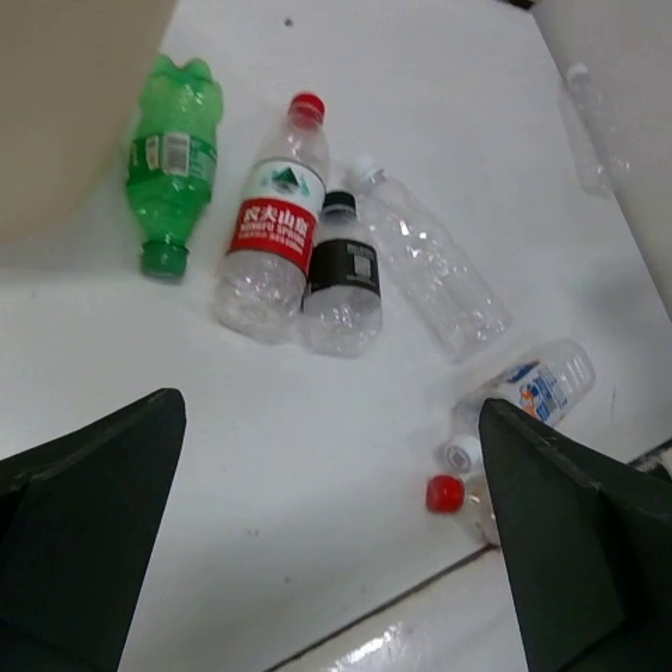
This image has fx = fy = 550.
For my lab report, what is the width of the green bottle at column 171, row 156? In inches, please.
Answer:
2 in
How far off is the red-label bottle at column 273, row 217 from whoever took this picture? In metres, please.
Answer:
0.39 m
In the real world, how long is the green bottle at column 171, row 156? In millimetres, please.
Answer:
155 mm
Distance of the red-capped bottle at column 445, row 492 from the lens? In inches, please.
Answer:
17 in
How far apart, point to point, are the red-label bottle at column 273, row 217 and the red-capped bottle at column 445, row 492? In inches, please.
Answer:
10 in
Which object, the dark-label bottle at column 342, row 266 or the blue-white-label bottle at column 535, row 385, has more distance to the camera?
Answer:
The blue-white-label bottle
